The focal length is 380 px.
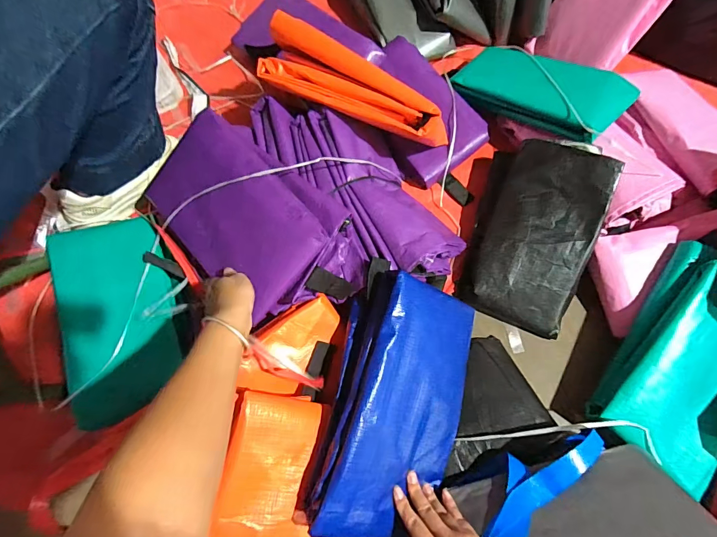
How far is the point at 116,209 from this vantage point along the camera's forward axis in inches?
27.32

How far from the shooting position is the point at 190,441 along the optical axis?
0.298 meters

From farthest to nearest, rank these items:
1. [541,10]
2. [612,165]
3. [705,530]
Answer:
[541,10], [612,165], [705,530]

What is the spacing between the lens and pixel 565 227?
23.75 inches

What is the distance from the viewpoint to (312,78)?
23.92 inches

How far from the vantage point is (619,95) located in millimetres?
669

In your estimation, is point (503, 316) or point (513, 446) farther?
point (503, 316)

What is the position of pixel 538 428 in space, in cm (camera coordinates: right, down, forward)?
(25.2, 22.4, 51.7)

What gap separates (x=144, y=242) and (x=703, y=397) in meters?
0.882

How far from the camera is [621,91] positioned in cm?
67.3

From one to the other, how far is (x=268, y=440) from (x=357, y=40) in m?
0.763

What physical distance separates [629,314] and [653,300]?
4.1cm

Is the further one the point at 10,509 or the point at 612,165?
the point at 10,509

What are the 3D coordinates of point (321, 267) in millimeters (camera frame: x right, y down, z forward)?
(-49, -2, 521)

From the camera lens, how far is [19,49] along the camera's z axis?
377 mm

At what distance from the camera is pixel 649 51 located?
814mm

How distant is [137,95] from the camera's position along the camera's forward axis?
20.91 inches

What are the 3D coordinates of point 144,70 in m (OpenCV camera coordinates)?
(-0.284, -0.266, 0.515)

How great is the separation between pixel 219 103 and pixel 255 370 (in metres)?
0.591

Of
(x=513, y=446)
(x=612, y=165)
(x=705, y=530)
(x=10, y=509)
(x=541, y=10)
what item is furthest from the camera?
(x=541, y=10)

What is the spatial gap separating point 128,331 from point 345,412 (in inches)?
13.66

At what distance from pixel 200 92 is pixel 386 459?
2.637ft
